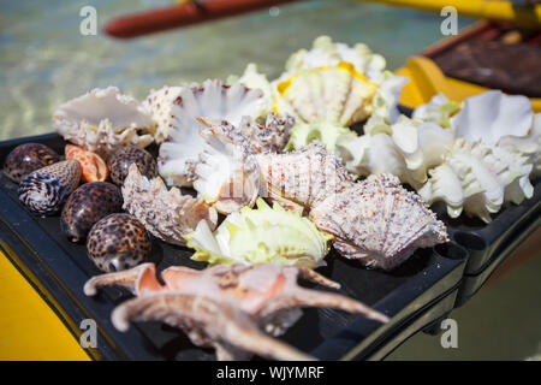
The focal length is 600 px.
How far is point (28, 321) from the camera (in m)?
0.441
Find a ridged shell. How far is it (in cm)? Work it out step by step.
Position in the image: (378, 221)
Endpoints: (310, 212), (446, 232)
Apparent span = √((446 − 310)² + (232 − 212)²) = 137 px
True span ≈ 9.9 cm
Depth = focal length × true span ÷ apparent span = 600 × 9.9 ÷ 137 = 43.4 cm
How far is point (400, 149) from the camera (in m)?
0.510
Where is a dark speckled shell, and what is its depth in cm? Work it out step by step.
Position in the image: (118, 243)
Endpoints: (87, 249), (148, 237)
Apparent span = √((148 − 87)² + (249 − 237)²) = 62 px
True span ≈ 4.5 cm
Depth = focal length × true span ÷ apparent span = 600 × 4.5 ÷ 62 = 43.5 cm
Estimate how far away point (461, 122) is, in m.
0.560
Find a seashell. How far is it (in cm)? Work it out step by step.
Position in the image: (226, 304)
Endpoints: (84, 290), (387, 319)
Apparent span = √((387 − 84)² + (319 − 290)²) = 304 px
True span ≈ 18.4 cm
Depth = focal length × true span ÷ apparent span = 600 × 18.4 ÷ 304 = 36.3 cm
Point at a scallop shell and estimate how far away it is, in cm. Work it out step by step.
Position in the image: (261, 238)
Endpoints: (185, 238), (331, 237)
Apparent span = √((331 − 185)² + (238 − 237)²) = 146 px
True span ≈ 10.2 cm
Depth = focal length × true span ÷ apparent span = 600 × 10.2 ÷ 146 = 41.9 cm
